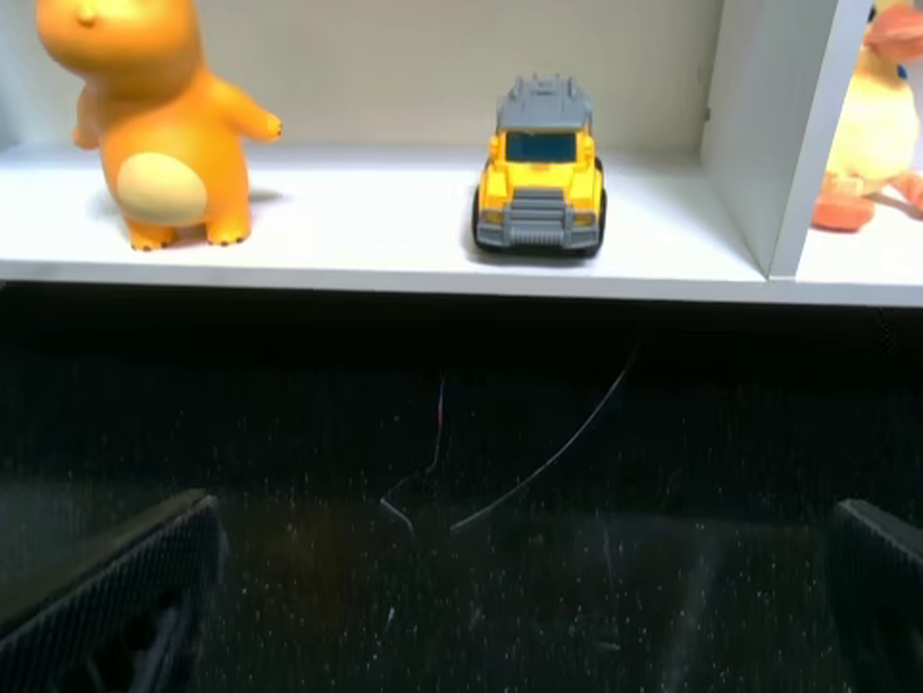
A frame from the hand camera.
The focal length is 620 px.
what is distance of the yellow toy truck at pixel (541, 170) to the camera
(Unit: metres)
0.284 m
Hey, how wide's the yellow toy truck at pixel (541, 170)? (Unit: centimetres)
5.5 cm
